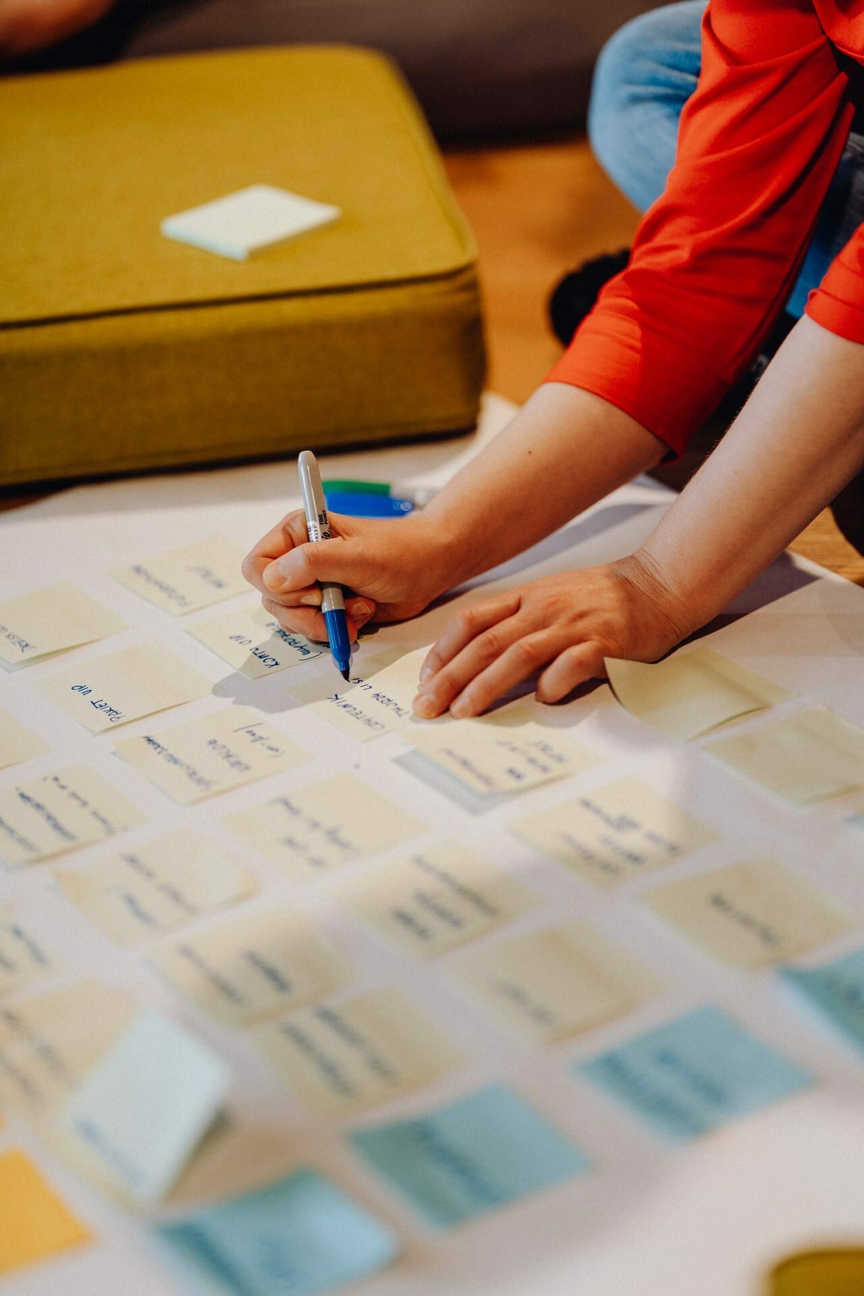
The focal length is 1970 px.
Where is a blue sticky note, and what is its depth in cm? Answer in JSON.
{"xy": [470, 1155], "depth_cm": 85.2}
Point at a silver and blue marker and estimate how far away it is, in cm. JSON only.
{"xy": [315, 535], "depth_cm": 112.7}
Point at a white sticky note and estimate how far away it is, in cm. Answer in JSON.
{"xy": [555, 981], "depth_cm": 92.7}
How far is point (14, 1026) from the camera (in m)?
0.917
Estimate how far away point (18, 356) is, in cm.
134.7
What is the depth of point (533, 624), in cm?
110.2
